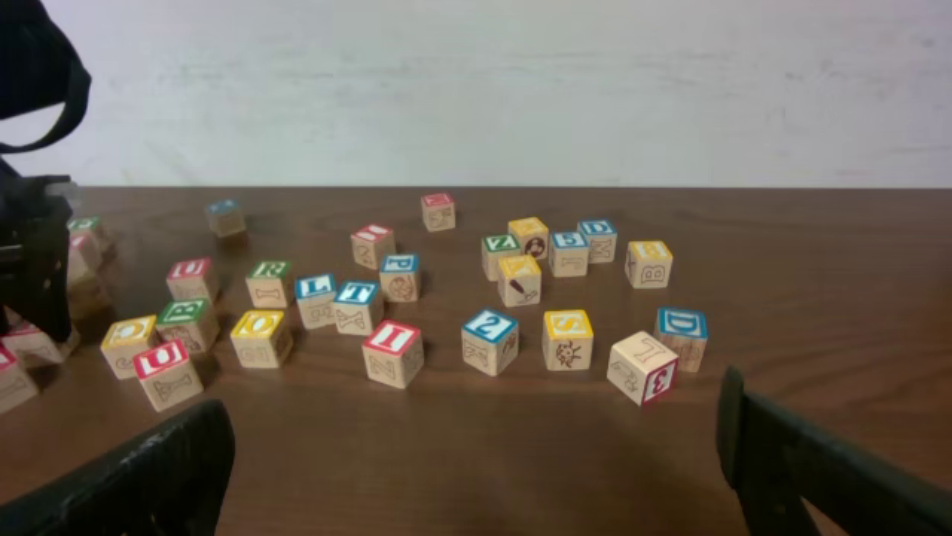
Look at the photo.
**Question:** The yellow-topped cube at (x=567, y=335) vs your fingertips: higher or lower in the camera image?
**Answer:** higher

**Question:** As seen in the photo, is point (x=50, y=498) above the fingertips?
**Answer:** no

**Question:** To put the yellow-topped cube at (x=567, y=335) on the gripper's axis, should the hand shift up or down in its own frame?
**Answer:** down

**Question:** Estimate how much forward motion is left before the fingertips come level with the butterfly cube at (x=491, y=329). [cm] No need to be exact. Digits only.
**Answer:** 21

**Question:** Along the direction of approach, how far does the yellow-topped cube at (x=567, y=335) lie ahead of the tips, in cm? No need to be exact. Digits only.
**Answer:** 20

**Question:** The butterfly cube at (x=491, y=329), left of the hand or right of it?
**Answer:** right

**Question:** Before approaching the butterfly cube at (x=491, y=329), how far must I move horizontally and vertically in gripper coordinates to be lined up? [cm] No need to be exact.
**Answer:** 1 to the right, 10 down

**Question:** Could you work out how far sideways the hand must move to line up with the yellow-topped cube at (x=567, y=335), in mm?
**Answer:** 62 to the right

